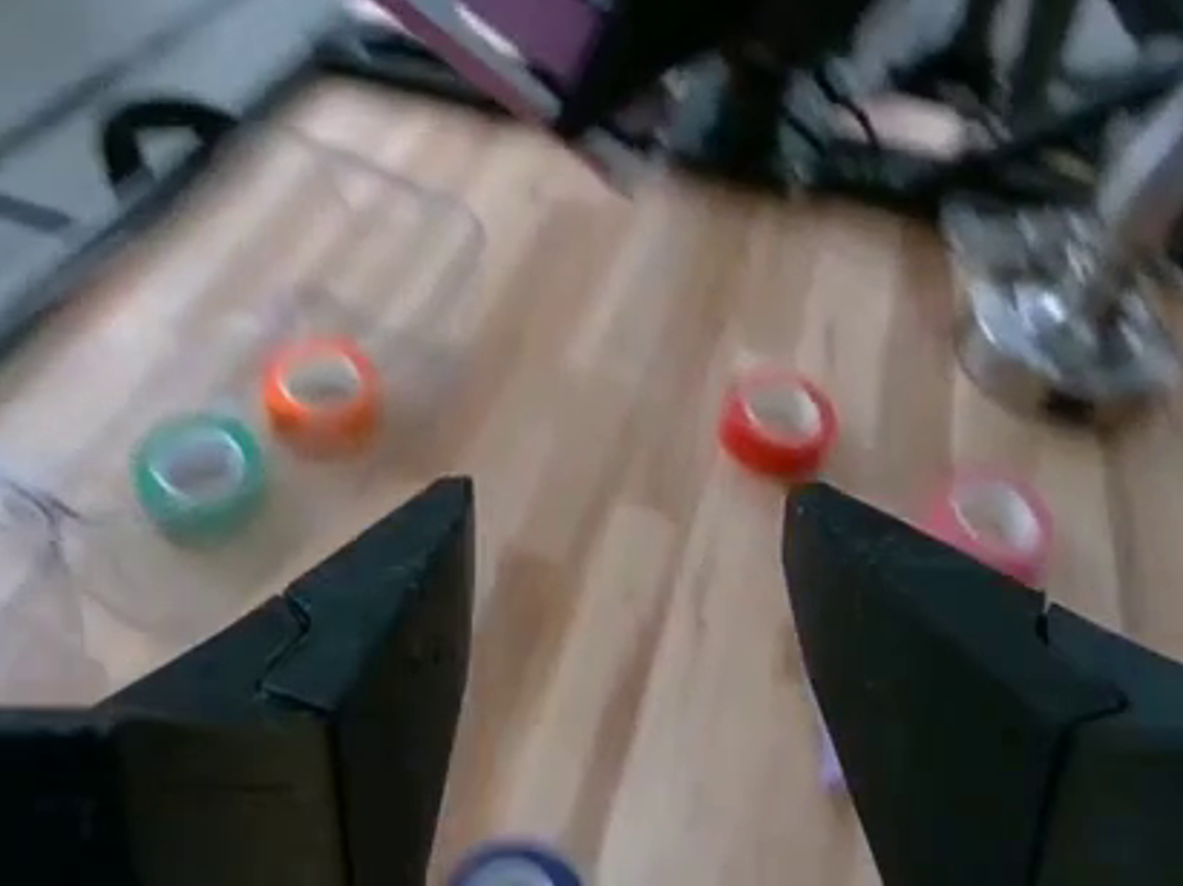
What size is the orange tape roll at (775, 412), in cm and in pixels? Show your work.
Real span ≈ 6.3 cm
Edges: (725, 397), (828, 449)
Apparent span = √((828 - 725)² + (449 - 397)²) = 115 px
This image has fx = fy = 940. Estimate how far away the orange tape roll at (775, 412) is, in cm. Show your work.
Distance from the camera = focal length · real span / apparent span = 940 · 6.3 / 115 = 51.5 cm
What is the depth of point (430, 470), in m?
0.511
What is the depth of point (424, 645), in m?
0.078
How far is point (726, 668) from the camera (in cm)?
44.0
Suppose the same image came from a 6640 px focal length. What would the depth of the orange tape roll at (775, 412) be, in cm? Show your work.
Distance from the camera = focal length · real span / apparent span = 6640 · 6.3 / 115 = 363.8 cm
